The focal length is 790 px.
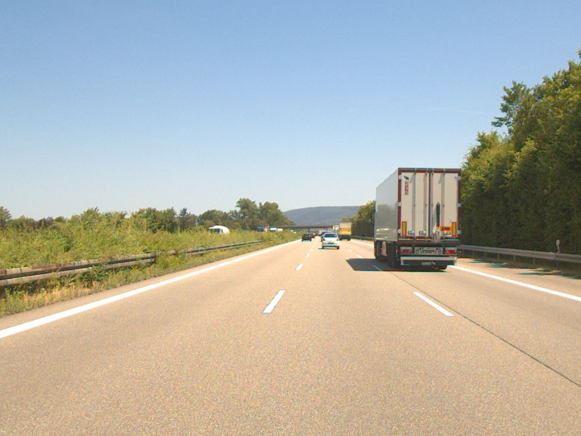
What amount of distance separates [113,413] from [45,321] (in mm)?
7317

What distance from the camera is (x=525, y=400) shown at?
23.4 ft

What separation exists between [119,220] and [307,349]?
1963 cm

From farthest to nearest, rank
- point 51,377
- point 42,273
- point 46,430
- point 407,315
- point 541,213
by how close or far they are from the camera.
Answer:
1. point 541,213
2. point 42,273
3. point 407,315
4. point 51,377
5. point 46,430

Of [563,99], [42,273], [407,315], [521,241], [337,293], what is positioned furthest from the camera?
[521,241]

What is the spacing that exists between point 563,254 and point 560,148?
24.2 ft

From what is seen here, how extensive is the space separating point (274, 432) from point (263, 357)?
370cm

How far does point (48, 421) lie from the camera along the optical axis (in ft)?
21.4

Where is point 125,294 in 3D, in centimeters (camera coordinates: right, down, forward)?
(-393, 175, 1927)

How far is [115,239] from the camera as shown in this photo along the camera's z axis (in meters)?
24.2

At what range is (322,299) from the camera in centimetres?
1806

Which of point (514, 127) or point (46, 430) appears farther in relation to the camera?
point (514, 127)

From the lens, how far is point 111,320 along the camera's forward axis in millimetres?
13845

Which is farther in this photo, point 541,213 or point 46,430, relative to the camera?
point 541,213

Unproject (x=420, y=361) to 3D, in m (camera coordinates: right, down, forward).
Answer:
(1.55, 1.63, 9.38)

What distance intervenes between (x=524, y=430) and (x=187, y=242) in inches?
1269

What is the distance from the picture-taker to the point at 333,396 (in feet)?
24.5

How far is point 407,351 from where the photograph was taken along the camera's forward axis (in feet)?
33.8

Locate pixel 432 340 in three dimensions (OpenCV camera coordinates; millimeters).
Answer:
(2063, 1702, 11453)

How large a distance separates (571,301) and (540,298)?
1.01 meters

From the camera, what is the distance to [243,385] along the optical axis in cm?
800

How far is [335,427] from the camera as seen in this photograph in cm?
622

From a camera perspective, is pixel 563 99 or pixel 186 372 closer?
pixel 186 372
